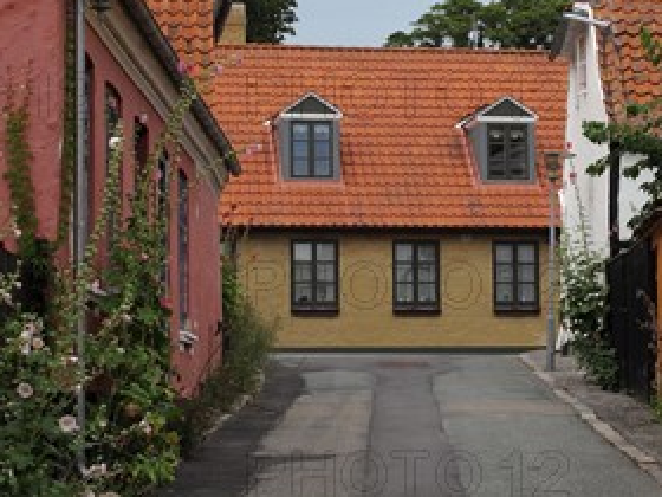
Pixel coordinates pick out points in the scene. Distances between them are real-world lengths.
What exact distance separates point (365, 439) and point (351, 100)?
1024 inches

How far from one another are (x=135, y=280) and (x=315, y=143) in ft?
95.1

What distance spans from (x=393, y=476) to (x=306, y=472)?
0.99m

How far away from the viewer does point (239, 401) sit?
24.0 meters

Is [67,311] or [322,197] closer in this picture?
[67,311]

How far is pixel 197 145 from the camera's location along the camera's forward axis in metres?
25.2

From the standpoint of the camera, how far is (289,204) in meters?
42.5

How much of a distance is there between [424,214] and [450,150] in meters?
2.35

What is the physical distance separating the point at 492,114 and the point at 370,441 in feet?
82.4

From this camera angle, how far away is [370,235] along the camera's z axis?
42596mm

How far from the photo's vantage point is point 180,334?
71.5ft

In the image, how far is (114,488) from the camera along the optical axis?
14036 millimetres

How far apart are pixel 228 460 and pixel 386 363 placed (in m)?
16.9

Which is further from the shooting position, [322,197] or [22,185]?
[322,197]

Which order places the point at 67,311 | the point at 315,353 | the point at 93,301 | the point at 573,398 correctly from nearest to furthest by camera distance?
the point at 67,311 < the point at 93,301 < the point at 573,398 < the point at 315,353

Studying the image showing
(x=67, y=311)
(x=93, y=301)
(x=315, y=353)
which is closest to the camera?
(x=67, y=311)

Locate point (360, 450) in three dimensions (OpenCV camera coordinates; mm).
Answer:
(295, 2002, 18053)

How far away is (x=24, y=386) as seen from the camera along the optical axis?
8837 mm

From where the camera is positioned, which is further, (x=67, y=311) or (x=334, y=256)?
(x=334, y=256)

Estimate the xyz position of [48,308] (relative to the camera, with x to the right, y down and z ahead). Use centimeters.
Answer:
(-222, 47, 1458)

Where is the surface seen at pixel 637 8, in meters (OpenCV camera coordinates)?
(4.86, -3.81, 28.54)

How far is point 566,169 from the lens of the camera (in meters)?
36.8

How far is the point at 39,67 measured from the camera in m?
15.2
